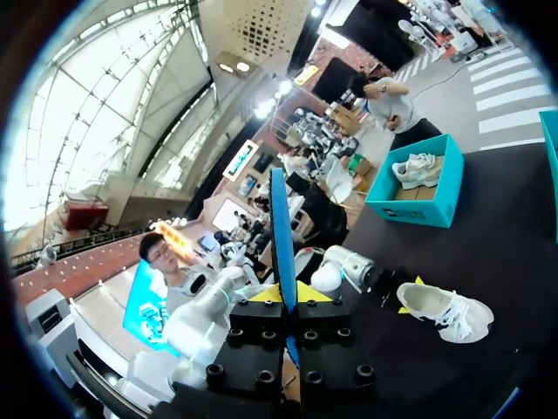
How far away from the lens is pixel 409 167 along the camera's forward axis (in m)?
0.613

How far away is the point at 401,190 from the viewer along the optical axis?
74.6cm

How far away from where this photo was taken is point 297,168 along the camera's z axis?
15.981ft

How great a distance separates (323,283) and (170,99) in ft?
18.658

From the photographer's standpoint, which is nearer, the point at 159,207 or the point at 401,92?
the point at 401,92

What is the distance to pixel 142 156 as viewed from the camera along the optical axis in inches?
148.46

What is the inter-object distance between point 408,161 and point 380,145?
279.8 cm

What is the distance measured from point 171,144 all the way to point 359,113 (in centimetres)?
595.4

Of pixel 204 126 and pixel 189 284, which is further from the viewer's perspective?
pixel 204 126

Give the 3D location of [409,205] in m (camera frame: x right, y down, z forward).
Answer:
(0.379, -0.029, 0.502)

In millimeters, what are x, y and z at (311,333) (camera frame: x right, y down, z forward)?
(9, 51, 68)

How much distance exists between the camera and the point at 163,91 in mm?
3057

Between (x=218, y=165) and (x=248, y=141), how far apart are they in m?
1.454

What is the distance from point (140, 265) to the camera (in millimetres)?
1048

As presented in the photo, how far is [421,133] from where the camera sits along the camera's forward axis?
3.764 ft

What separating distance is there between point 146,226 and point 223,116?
4.565 m

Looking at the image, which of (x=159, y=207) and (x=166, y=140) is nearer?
(x=166, y=140)

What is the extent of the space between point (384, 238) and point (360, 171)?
2.384 metres

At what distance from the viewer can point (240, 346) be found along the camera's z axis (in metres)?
0.061

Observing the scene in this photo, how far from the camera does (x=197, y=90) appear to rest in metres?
4.250

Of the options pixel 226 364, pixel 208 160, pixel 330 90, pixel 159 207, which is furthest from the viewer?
pixel 208 160

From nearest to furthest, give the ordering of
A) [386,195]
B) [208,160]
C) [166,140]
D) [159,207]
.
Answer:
[386,195] < [166,140] < [159,207] < [208,160]

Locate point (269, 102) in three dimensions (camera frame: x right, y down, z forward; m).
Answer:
(-0.738, -3.867, 5.468)
